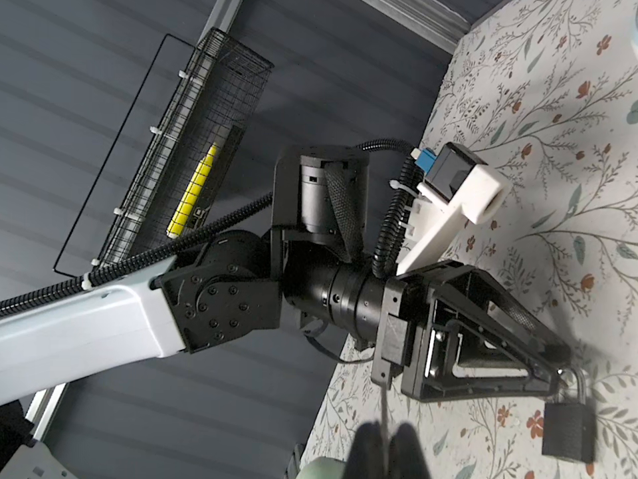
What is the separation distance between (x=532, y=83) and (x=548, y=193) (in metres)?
0.149

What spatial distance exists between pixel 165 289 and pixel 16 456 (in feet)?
0.688

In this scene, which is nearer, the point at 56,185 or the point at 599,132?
the point at 599,132

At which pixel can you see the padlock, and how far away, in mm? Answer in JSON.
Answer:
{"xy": [568, 430], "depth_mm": 247}

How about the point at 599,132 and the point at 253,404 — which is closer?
the point at 599,132

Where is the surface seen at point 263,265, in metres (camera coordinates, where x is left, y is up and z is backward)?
(0.038, -0.016, -0.346)

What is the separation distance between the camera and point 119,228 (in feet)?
2.359

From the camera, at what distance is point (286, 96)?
751 mm

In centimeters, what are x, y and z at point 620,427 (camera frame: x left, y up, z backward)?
(-16.2, -9.5, -22.7)

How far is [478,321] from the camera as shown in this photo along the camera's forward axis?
0.829ft

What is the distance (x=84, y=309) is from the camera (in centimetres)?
33.9

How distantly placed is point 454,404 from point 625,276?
0.616ft

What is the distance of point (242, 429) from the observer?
79.3 centimetres

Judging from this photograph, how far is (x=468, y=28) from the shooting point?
2.470ft

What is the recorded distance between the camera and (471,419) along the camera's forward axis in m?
0.357

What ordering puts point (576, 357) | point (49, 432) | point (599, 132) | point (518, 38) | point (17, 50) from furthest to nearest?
1. point (49, 432)
2. point (17, 50)
3. point (518, 38)
4. point (599, 132)
5. point (576, 357)

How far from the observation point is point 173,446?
780 mm

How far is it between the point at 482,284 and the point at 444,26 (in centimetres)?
60.4
